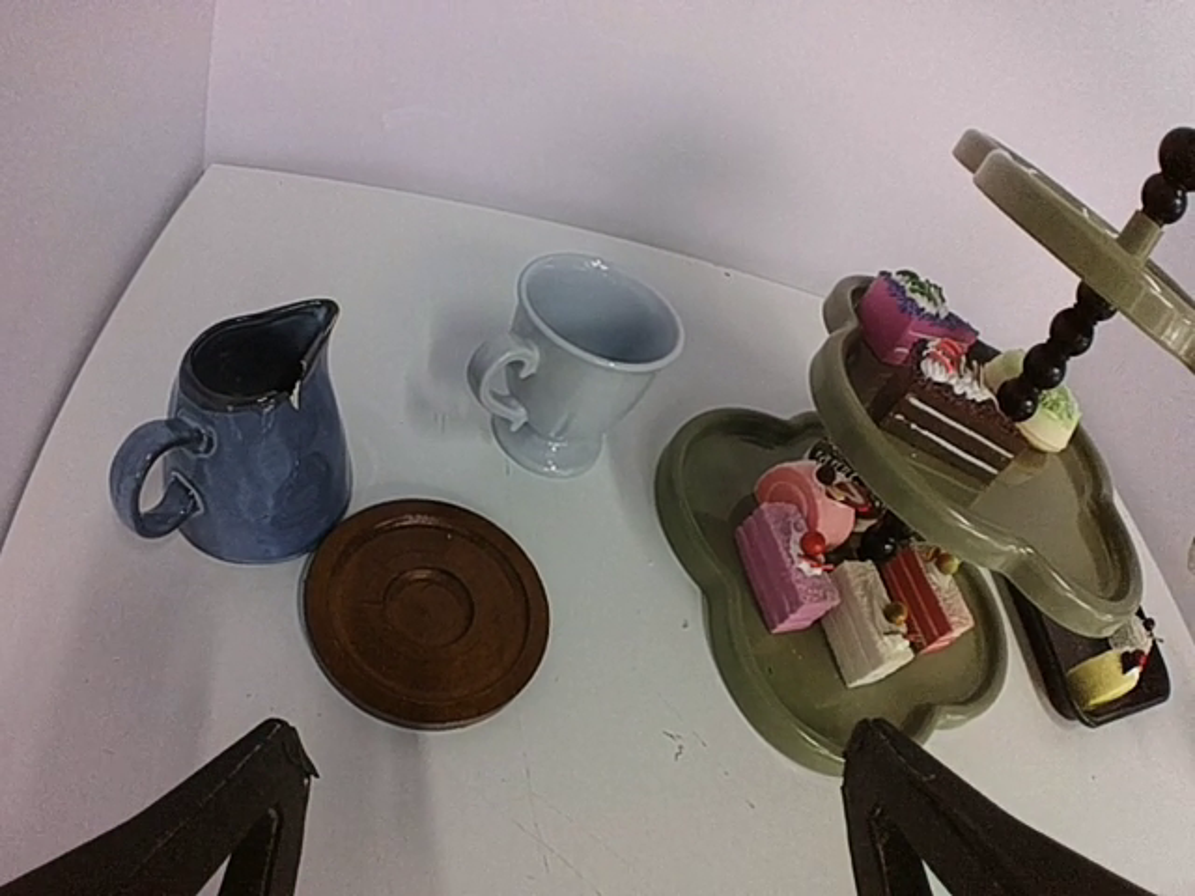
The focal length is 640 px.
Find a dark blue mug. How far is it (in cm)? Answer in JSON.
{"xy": [243, 439], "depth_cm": 21.6}
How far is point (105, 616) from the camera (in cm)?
21.2
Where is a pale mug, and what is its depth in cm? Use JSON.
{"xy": [579, 355], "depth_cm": 27.8}
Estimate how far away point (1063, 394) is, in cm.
29.1
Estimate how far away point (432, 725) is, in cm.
23.4
